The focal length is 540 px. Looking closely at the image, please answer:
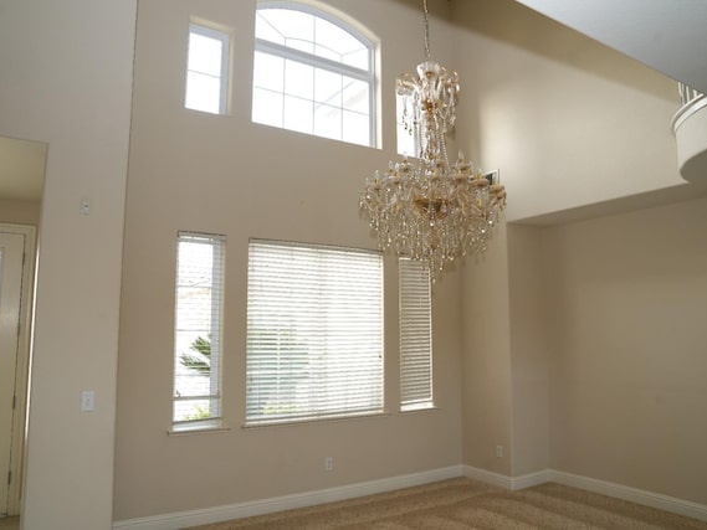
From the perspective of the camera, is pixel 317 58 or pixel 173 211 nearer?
pixel 173 211

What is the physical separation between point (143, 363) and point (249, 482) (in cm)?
135

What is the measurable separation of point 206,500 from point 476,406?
291cm

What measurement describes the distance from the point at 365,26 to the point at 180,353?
12.6ft

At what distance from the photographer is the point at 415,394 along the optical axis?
5.62 meters

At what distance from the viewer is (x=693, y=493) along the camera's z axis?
4.50 metres

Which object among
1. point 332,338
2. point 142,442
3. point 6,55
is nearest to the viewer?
point 6,55

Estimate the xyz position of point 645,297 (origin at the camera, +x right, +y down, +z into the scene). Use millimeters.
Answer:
(2674, 296, 4974)

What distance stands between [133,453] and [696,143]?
4497 mm

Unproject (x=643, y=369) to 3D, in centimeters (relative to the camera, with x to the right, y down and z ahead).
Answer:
(263, 95, 493)

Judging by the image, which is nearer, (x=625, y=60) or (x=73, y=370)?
(x=73, y=370)

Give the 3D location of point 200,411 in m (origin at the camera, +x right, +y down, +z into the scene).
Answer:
(-1.26, 1.21, 4.43)

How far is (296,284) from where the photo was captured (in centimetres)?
497

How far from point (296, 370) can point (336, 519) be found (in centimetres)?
128

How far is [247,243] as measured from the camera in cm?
470

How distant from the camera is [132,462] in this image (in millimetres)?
4061

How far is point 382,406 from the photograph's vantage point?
5343 millimetres

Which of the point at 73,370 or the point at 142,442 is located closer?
the point at 73,370

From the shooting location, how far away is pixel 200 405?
14.6 ft

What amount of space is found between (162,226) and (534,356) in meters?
3.88

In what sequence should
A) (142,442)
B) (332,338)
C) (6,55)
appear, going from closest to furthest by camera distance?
1. (6,55)
2. (142,442)
3. (332,338)

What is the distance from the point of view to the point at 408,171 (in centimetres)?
336

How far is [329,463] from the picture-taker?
495cm
